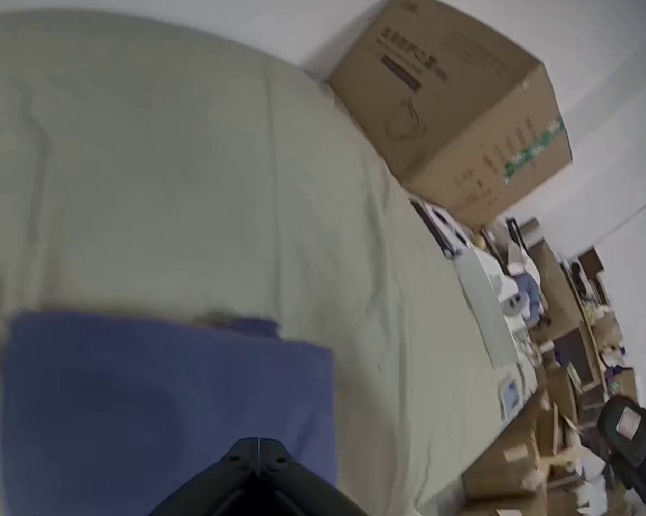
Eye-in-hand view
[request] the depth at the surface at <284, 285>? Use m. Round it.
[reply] 0.29 m.
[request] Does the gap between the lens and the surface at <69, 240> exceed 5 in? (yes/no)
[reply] Yes.
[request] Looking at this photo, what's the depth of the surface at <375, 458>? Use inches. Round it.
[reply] 10 in.
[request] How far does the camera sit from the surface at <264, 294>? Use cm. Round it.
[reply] 27 cm.
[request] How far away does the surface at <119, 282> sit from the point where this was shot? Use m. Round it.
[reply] 0.19 m.
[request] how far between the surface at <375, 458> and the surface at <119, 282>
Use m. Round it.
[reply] 0.28 m.
